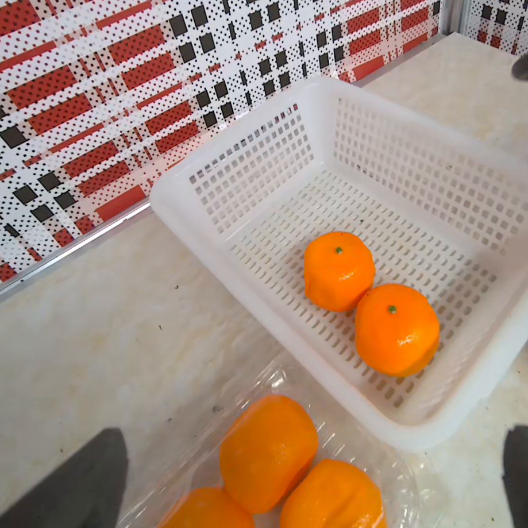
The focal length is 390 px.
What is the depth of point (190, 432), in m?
0.349
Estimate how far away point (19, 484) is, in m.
0.341
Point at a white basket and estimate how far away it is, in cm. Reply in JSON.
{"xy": [470, 227], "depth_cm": 42.1}
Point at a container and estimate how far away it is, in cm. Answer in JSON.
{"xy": [412, 490], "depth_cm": 30.4}
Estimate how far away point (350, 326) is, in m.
0.392
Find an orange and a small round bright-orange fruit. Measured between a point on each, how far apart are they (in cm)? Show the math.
Orange: at (270, 443), depth ≈ 27.5 cm
Small round bright-orange fruit: at (339, 270), depth ≈ 36.7 cm
Difference in the image plane ≈ 11.9 cm
Depth difference = 36.7 − 27.5 = 9.2 cm
Straight-line distance = √(difference in the image plane² + depth difference²) = √(11.9² + 9.2²) = 15.0 cm
